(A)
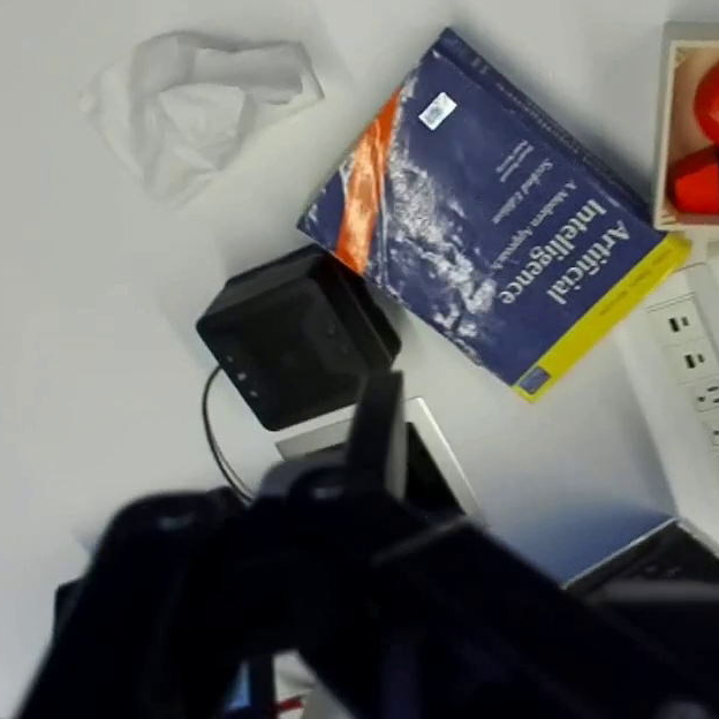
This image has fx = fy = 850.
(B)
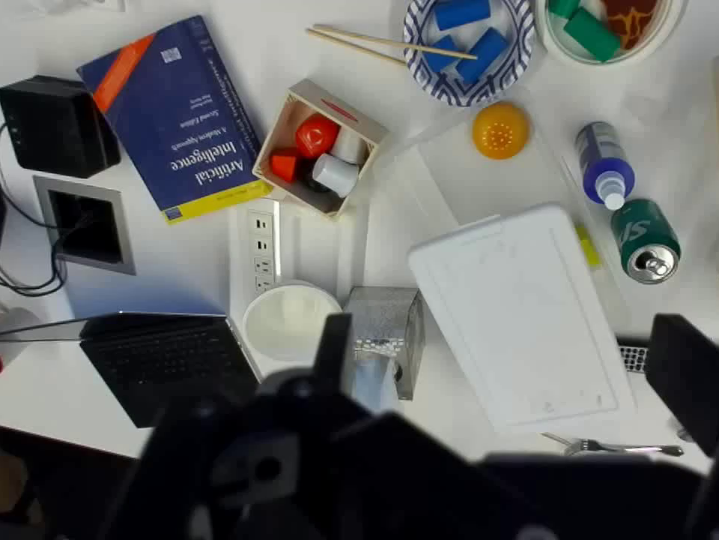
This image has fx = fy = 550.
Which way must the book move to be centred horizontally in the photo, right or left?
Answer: Right
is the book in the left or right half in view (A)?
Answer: Right
